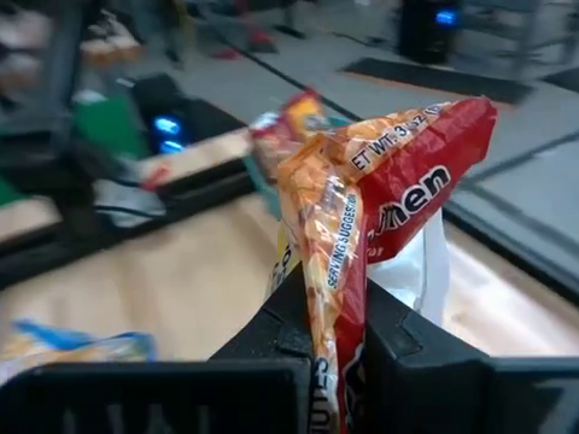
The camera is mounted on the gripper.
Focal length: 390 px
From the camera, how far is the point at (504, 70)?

It's 2.95 metres away.

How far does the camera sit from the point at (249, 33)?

Roughly 4.35 metres from the viewpoint.

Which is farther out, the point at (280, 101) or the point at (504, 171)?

I think the point at (280, 101).

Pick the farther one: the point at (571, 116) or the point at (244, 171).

The point at (571, 116), it's more distant.

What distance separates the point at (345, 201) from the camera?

I'd say 0.09 metres.

